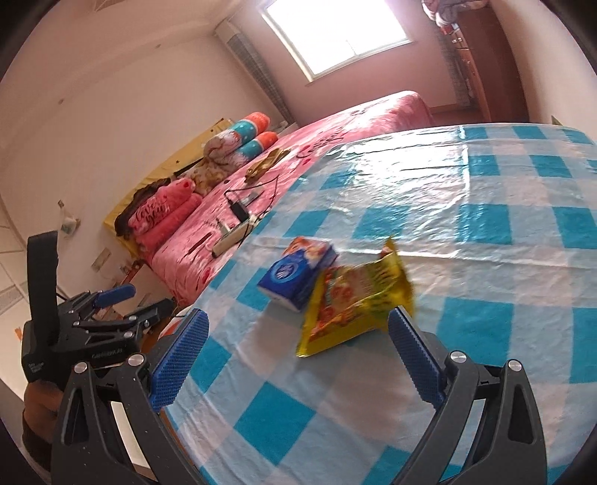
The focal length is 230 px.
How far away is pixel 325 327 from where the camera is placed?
16.3 centimetres

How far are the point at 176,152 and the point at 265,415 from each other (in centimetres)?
264.8

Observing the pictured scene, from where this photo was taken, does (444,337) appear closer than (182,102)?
Yes

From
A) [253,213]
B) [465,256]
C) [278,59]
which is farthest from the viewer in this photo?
[278,59]

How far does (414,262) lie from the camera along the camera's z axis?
0.18m

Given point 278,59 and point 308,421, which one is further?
point 278,59

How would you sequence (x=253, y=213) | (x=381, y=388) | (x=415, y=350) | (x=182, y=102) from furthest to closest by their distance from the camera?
(x=182, y=102) > (x=253, y=213) > (x=381, y=388) > (x=415, y=350)

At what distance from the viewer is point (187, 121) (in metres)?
2.17

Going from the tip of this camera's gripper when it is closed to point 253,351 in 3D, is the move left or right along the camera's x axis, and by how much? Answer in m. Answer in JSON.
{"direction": "left", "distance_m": 0.047}

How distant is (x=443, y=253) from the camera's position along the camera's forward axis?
0.17 m

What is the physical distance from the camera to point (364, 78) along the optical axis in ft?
6.67

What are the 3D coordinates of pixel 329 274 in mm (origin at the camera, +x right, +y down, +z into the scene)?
(25, 24, 201)

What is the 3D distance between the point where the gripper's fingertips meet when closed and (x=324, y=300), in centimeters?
6.2

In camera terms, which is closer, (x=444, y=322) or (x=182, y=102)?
(x=444, y=322)

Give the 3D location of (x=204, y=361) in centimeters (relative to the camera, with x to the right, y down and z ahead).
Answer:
(-10.9, 13.0, 22.1)

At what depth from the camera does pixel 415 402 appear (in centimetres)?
10.4

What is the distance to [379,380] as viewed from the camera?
0.421 ft

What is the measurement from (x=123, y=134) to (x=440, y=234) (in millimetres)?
2762

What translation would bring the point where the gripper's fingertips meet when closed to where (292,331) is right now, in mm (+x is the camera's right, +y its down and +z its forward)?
(-9, 40, 68)

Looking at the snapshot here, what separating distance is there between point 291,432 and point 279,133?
288.5 centimetres

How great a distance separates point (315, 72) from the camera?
7.742 ft

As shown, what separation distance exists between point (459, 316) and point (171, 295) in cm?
210.4

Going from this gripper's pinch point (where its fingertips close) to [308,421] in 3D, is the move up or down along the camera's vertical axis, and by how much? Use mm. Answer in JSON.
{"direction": "down", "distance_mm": 86}

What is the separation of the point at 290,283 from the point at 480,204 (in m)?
0.21

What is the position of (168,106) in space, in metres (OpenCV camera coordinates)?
(-1.546, -1.641, 1.977)

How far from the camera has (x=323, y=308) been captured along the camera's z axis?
0.609 feet

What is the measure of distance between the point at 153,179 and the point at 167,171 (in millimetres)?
167
